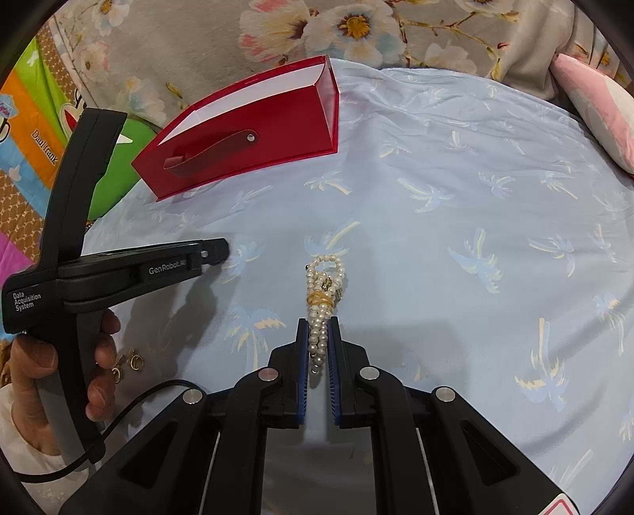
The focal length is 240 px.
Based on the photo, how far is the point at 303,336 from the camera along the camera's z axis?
0.100 metres

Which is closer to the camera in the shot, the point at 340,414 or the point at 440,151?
the point at 340,414

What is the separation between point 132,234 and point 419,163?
0.413 m

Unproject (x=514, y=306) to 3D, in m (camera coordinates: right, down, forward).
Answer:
(0.118, 0.024, 0.112)

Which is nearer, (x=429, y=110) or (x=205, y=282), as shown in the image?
(x=205, y=282)

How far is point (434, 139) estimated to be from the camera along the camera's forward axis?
0.248m

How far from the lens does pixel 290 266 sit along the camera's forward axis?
0.580ft

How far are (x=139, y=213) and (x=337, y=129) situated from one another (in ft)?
1.210

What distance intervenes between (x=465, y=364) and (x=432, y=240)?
0.290ft

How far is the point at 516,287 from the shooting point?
0.118m

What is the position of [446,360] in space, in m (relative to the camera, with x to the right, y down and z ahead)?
(0.066, 0.049, 0.108)

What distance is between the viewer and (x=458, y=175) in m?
0.199

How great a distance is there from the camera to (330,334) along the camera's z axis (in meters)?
0.102

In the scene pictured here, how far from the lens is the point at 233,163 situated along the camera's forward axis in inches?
11.85

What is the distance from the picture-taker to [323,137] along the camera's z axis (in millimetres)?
267

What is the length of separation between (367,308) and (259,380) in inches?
3.36

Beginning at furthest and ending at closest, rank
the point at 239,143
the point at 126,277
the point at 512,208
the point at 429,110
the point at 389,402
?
the point at 429,110 > the point at 239,143 > the point at 512,208 > the point at 126,277 > the point at 389,402
